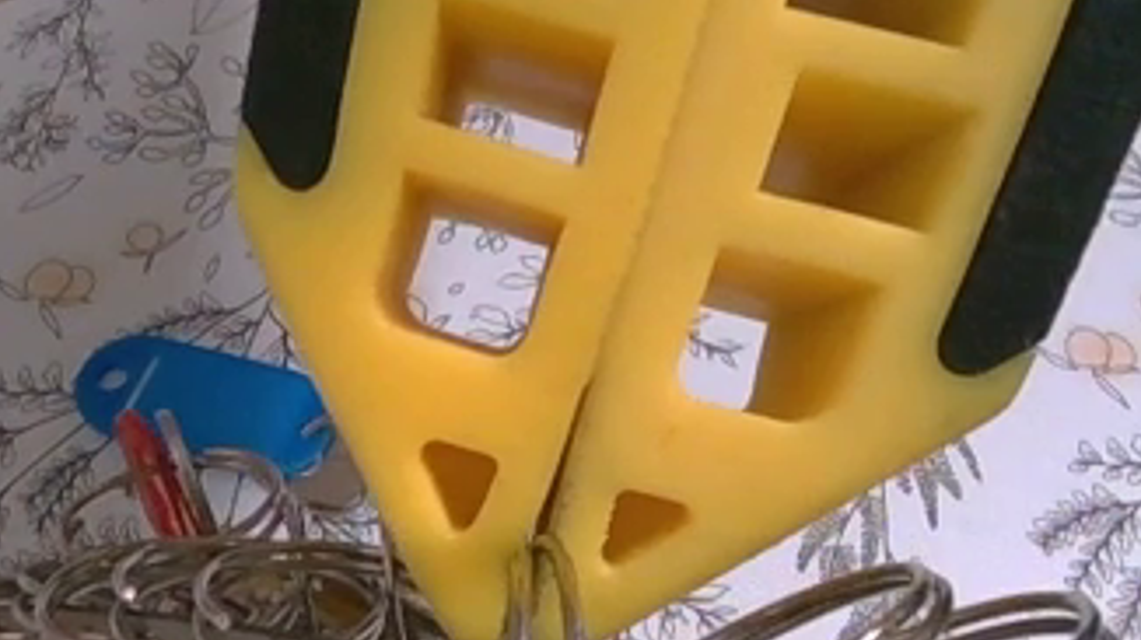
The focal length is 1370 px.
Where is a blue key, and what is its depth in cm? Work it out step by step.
Location: (225, 400)
Edge pixels: (195, 450), (218, 351)
Size in pixels = √((218 − 195)² + (450 − 351)²) = 102 px
Real size ≈ 1.9 cm
Depth = focal length × real size ÷ size in pixels = 1370 × 1.9 ÷ 102 = 25.5 cm
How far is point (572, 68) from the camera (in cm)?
8.7
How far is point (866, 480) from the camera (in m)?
0.088
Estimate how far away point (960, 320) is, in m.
0.083
